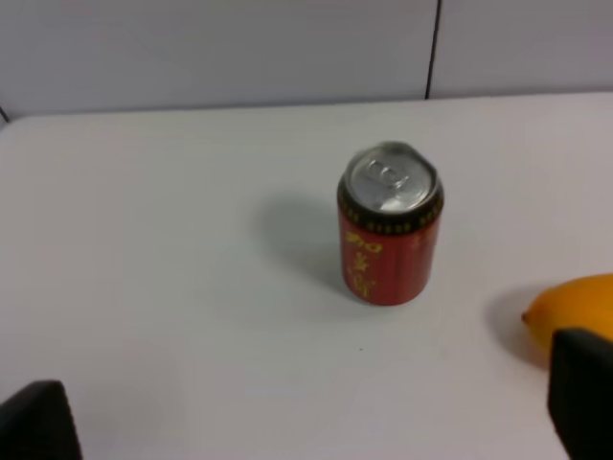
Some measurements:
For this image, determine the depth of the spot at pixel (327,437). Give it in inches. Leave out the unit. 13.7
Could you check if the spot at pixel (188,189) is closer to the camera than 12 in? no
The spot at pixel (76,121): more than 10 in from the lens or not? yes
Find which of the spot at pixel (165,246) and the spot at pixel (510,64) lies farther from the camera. spot at pixel (510,64)
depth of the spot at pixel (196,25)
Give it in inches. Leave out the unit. 20.1
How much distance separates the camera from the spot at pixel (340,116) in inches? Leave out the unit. 22.1
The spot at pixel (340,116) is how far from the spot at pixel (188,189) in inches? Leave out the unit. 6.5
